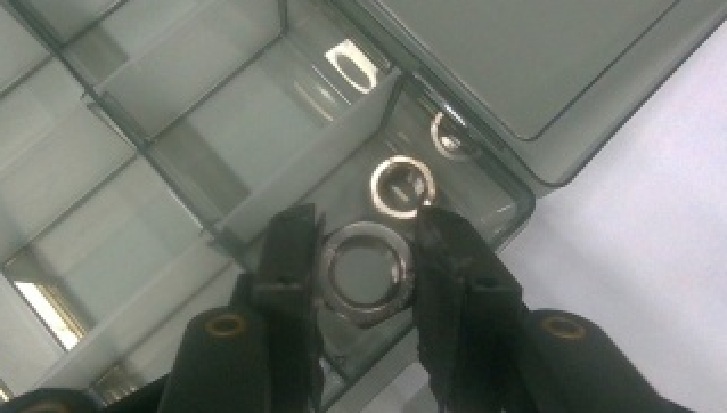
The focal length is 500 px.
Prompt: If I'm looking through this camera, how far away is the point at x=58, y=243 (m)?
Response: 0.150 m

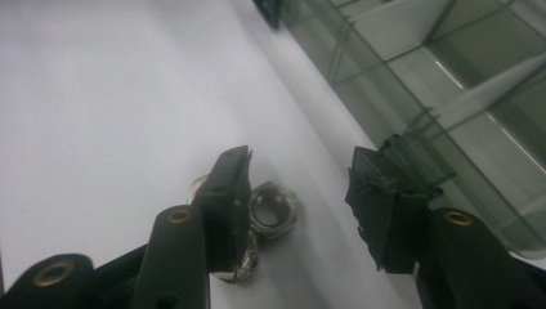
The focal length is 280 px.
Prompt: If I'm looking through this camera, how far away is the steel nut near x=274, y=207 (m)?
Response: 0.121 m

